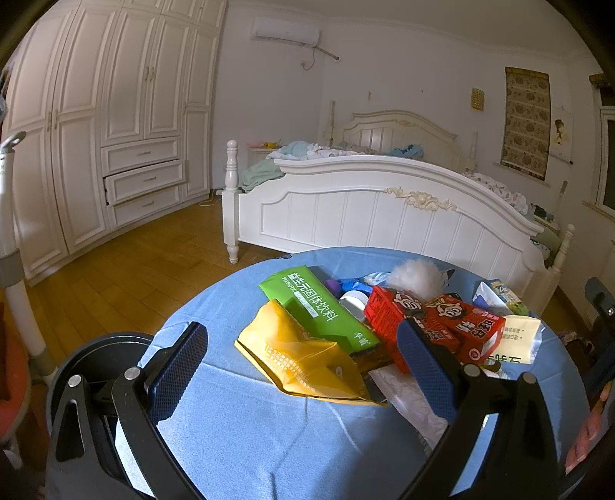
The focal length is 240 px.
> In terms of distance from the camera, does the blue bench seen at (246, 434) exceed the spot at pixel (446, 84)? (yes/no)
no
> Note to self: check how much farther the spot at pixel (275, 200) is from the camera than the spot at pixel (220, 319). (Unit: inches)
36.1 in
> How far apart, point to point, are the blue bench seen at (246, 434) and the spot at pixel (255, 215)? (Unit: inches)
46.0 in
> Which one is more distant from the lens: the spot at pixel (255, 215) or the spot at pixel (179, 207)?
the spot at pixel (179, 207)
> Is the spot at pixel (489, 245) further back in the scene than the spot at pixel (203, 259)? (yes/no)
no
